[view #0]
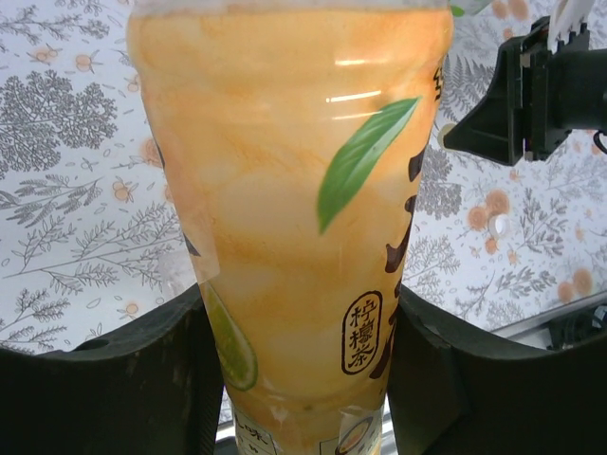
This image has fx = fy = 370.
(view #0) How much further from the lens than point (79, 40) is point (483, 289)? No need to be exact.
13 cm
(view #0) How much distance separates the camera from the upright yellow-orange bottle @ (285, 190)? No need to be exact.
6 cm
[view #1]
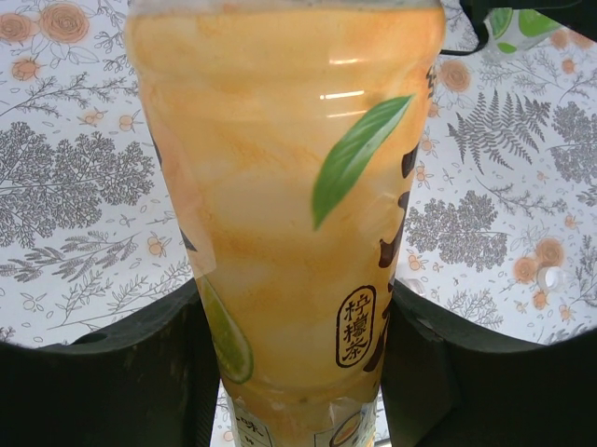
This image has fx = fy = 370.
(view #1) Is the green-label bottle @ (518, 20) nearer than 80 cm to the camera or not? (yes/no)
yes
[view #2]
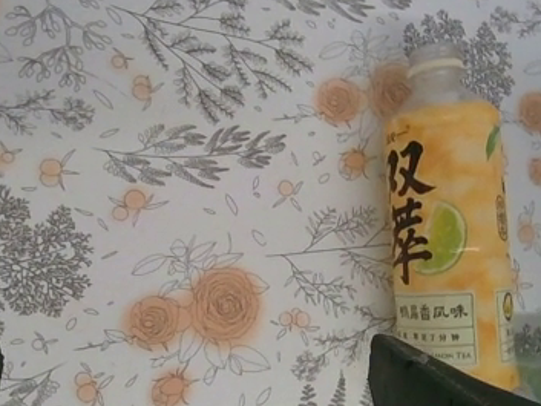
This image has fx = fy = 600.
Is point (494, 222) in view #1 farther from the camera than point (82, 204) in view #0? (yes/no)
yes
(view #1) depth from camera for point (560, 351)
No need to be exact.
4 cm
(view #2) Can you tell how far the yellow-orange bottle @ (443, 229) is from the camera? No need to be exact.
33 cm
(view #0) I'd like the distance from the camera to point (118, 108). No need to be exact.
32 cm
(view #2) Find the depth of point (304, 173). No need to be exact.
37 cm
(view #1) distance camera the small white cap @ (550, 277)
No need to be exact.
42 cm
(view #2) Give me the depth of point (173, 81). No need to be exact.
34 cm
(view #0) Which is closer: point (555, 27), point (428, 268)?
point (555, 27)
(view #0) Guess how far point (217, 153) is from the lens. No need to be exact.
6 cm
